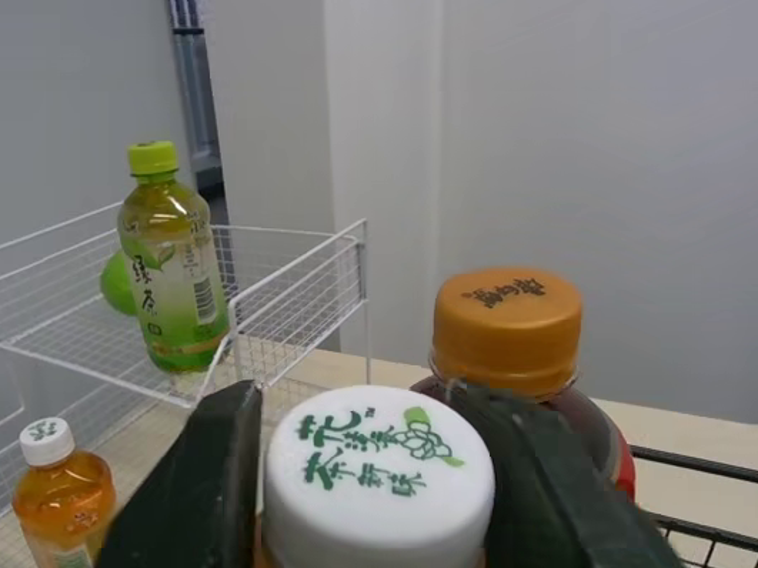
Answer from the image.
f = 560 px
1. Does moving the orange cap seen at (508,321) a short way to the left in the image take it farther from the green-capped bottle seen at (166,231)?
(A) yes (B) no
B
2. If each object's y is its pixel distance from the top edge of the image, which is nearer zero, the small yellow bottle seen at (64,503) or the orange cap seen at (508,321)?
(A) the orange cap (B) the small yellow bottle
A
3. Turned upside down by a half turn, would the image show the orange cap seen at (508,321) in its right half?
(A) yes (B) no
B
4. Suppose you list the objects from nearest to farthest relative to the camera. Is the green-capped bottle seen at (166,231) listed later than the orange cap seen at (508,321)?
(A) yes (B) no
A
